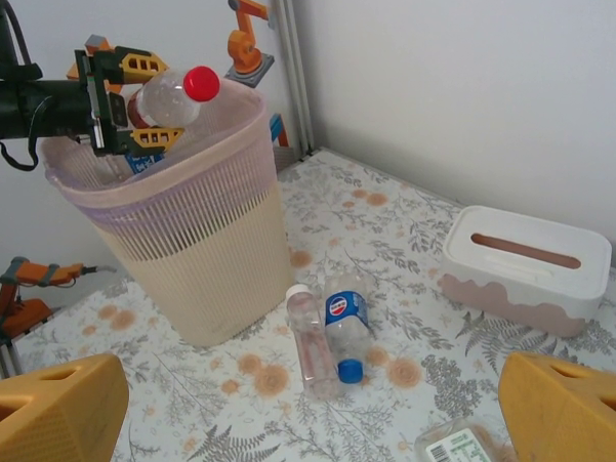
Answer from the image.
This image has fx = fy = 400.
Find the red cap. Give the pixel, then the depth in m. Don't guess: give "None" if it isn't shown.
Answer: (201, 83), 0.375 m
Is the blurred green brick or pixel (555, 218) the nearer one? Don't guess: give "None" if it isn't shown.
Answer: None
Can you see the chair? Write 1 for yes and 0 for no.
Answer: 0
